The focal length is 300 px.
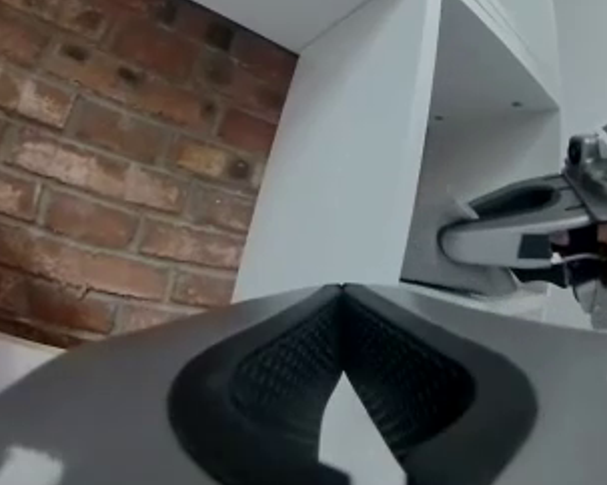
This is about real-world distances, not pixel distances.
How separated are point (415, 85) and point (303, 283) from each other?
0.533ft

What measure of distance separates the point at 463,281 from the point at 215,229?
0.32 metres

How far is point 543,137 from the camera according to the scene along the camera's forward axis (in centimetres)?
29.5

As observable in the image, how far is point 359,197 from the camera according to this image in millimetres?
190

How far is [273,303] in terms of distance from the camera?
102mm

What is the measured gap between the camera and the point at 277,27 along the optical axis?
11.66 inches

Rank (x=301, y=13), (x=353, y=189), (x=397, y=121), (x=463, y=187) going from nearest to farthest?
1. (x=397, y=121)
2. (x=353, y=189)
3. (x=301, y=13)
4. (x=463, y=187)

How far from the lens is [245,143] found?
416mm

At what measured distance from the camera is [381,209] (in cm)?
17.0

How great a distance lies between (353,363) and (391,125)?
134 millimetres

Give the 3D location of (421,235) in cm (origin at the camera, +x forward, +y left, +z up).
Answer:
(22.3, -8.9, 0.2)

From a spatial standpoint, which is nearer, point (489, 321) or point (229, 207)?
point (489, 321)

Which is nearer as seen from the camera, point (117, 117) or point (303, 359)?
point (303, 359)

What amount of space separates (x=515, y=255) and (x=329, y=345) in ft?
0.47

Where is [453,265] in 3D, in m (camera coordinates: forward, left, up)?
(0.219, -0.112, -0.022)

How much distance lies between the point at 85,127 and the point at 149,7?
0.18 meters

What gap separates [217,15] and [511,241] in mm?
453

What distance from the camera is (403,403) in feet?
0.28

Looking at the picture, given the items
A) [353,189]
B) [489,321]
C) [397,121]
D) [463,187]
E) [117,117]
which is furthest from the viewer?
[463,187]

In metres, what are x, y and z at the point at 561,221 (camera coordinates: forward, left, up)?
(0.148, -0.154, 0.002)

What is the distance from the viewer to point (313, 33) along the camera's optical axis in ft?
0.95

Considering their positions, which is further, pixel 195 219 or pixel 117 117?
pixel 195 219

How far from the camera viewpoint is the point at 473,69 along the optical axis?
251 millimetres
